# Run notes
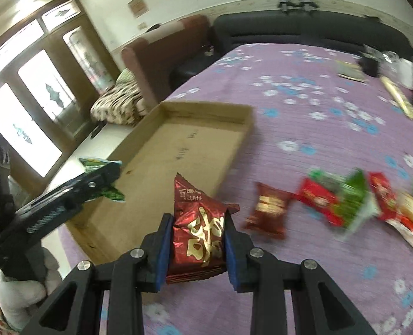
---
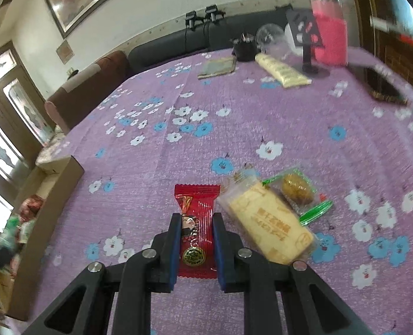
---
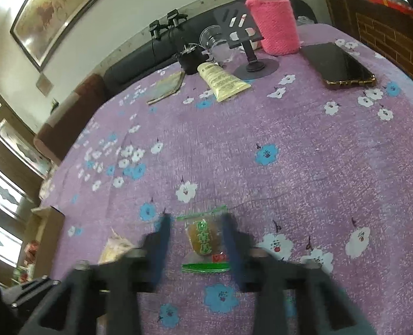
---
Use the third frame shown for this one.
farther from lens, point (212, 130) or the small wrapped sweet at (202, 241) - Point (212, 130)
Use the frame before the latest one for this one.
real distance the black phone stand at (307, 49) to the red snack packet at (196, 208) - 13.7 inches
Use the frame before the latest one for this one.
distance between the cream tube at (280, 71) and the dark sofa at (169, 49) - 52.5 inches
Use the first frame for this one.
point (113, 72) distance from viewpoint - 104.1 inches
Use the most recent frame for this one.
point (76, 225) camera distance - 9.2 inches
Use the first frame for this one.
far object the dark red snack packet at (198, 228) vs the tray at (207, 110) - The tray
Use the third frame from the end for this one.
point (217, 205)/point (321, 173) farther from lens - Point (321, 173)
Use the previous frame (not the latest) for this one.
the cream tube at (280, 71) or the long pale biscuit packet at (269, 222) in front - The long pale biscuit packet
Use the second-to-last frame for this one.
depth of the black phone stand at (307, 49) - 9.9 inches
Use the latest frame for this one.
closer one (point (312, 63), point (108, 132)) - Point (312, 63)
